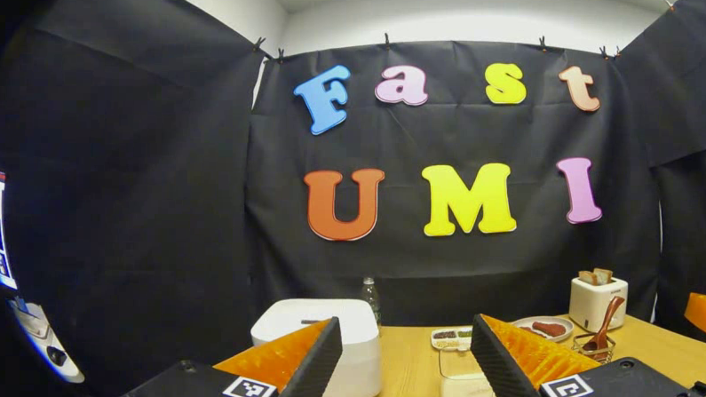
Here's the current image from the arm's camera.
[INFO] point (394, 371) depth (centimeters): 50.8
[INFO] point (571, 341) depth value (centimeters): 45.5
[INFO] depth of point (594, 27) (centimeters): 95.0
